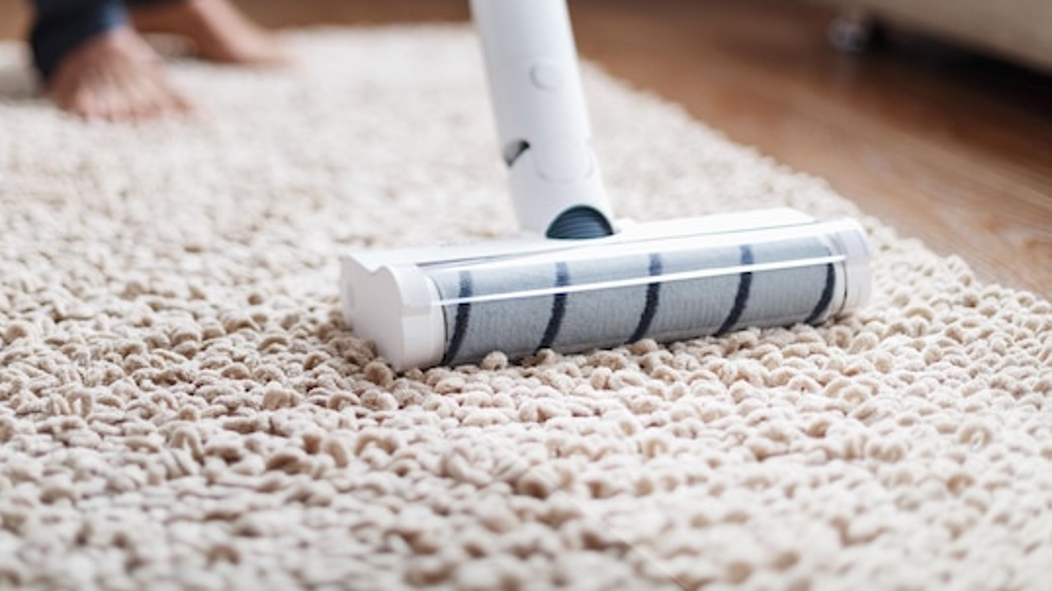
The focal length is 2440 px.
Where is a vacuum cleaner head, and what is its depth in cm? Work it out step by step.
Pixel: (605, 288)
Edges: (347, 312), (867, 261)
Span in the image = √((867 − 347)² + (312 − 261)²) = 522 px
Physical span ≈ 23.8 cm
Distance from the camera = focal length × physical span ÷ span in the image = 2440 × 23.8 ÷ 522 = 111.2 cm
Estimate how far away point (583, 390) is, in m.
1.076
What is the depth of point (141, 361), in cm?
112.4
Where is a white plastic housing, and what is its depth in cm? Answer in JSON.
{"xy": [536, 94], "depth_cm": 117.2}
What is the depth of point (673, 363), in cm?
110.8
